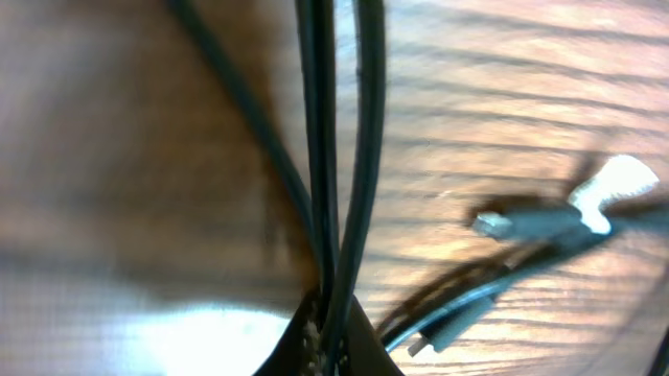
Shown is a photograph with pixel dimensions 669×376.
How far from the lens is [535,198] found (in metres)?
0.10

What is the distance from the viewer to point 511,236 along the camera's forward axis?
10.8 cm

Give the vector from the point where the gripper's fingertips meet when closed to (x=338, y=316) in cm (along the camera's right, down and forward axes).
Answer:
(0.2, -0.5, -1.9)

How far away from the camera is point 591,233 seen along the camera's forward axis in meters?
0.12

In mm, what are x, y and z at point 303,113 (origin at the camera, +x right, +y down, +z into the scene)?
(-7, -17, 77)

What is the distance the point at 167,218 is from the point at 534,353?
5.67 inches

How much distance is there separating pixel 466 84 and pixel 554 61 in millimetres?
27

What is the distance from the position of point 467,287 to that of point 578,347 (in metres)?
0.07

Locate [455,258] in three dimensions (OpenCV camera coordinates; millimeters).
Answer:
(37, 22, 105)

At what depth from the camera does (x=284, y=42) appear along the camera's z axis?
7.1 centimetres

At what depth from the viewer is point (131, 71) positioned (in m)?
0.07

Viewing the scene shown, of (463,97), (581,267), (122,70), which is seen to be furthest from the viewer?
(581,267)

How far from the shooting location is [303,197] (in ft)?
0.27

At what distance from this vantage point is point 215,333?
0.09 m

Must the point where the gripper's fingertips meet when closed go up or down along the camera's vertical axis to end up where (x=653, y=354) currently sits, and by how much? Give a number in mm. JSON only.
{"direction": "down", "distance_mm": 45}

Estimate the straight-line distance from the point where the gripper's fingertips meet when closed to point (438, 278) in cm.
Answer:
3.5

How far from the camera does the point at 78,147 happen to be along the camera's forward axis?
6.8cm

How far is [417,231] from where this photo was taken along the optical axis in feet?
0.32

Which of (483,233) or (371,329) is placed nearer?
(371,329)

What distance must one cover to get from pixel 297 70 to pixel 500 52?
0.168 feet

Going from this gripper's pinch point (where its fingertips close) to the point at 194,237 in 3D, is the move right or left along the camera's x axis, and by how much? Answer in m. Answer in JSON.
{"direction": "left", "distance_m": 0.033}

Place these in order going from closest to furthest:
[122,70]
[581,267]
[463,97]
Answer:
[122,70], [463,97], [581,267]

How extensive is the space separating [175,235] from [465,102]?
0.08m

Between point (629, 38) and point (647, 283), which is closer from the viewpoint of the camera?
point (629, 38)

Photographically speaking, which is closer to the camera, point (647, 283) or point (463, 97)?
point (463, 97)

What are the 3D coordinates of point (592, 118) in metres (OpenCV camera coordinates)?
(0.076, -0.021, 0.099)

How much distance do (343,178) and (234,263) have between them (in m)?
0.04
